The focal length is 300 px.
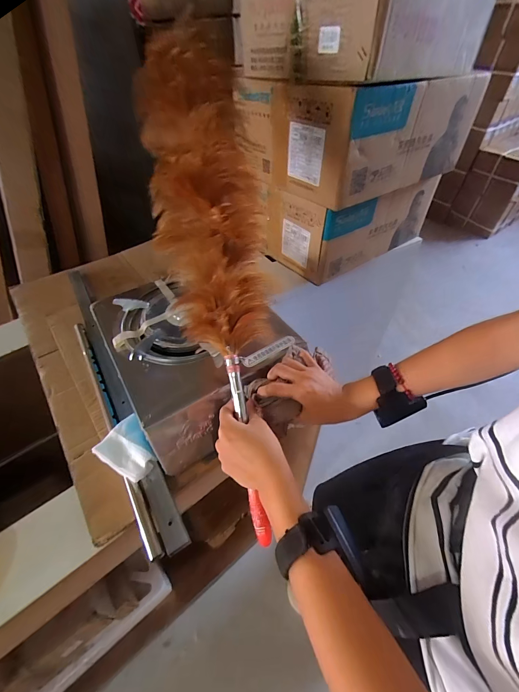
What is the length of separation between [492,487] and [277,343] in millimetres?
333

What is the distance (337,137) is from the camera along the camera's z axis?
564 millimetres

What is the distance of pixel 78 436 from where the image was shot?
49.0cm

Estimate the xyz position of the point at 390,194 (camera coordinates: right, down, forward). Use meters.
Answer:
(0.319, -0.368, 0.732)

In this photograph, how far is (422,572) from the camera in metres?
0.29

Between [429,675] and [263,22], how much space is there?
938mm

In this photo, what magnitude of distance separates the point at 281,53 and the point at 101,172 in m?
1.10

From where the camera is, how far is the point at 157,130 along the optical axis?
446 mm

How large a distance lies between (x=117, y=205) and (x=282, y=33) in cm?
128.0

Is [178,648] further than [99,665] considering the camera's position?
Yes

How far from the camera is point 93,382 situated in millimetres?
557

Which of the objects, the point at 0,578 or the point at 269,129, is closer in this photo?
the point at 0,578

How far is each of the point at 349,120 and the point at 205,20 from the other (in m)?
0.99

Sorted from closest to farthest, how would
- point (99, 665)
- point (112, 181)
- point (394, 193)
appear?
point (394, 193)
point (99, 665)
point (112, 181)

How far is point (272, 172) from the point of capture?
735mm

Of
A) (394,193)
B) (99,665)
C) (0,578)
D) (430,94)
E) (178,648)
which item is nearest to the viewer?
(0,578)

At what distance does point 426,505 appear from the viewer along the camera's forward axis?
31.3 cm

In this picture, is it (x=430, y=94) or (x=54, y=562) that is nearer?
(x=54, y=562)

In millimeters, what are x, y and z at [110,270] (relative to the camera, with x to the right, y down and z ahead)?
(-403, -204, 816)

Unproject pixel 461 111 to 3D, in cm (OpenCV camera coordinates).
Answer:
(46.0, -53.6, 68.6)

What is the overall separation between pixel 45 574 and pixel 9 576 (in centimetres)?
4.9

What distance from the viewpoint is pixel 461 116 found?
69.6cm

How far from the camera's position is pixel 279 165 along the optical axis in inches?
28.39
